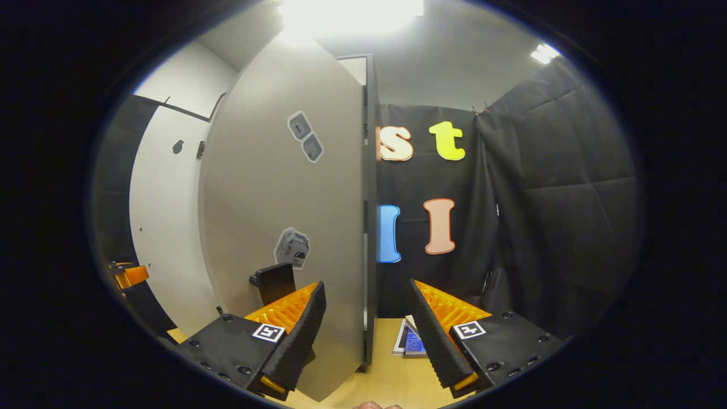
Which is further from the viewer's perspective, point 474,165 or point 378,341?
point 474,165

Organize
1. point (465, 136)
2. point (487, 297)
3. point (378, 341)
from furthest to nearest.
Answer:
point (465, 136) > point (487, 297) > point (378, 341)

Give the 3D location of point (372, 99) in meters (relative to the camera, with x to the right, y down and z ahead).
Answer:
(0.015, -0.238, 0.288)

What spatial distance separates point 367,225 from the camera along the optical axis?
297mm

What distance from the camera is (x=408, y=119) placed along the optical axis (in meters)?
0.843

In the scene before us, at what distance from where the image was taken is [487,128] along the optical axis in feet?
2.335

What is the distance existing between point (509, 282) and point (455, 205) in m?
0.522

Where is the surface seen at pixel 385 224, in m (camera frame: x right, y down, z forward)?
(0.089, 0.075, 0.746)

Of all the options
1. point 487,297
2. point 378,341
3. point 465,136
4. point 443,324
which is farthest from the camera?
point 465,136

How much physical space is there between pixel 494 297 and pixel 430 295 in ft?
3.021

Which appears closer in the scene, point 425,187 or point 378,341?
point 378,341

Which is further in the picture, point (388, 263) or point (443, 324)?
point (388, 263)

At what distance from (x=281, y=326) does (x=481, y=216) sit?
36.96 inches

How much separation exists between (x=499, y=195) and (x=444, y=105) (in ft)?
2.201

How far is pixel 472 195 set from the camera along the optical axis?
2.582ft

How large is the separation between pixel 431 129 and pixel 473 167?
32.0cm

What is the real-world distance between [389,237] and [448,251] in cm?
31.8

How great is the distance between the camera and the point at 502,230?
2.187 feet

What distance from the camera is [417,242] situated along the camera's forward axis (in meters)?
0.784

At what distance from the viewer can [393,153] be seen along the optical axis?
0.820 m

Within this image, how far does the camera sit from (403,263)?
30.71 inches

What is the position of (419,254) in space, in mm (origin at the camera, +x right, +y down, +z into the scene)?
(252, 237, 781)

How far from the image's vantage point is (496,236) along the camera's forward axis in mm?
703
